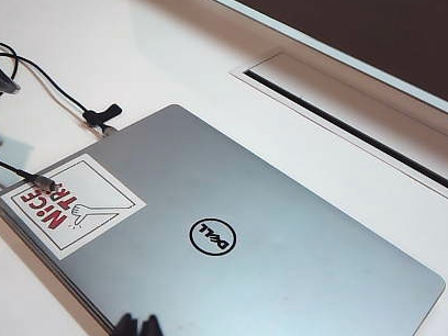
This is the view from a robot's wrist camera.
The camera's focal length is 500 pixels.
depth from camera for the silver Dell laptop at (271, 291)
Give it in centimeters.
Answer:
38.9 cm
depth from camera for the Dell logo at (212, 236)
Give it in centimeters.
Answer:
42.5 cm
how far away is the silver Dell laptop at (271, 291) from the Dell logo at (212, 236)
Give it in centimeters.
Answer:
6.7 cm
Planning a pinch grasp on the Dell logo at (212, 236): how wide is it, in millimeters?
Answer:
40 mm
